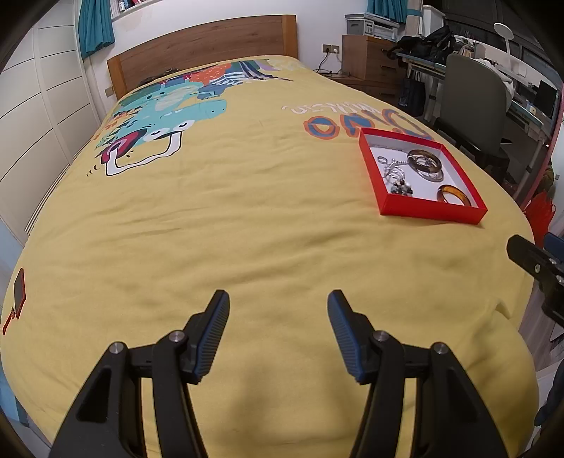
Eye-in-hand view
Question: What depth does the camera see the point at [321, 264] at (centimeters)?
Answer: ~22.8 cm.

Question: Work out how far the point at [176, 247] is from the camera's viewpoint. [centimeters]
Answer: ~25.7 cm.

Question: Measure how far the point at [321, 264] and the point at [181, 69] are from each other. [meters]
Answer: ~1.819 m.

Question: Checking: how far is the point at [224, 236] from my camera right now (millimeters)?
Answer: ~261 mm.

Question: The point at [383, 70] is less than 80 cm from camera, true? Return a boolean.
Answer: False

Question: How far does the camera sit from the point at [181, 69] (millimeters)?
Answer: ~1171 mm.

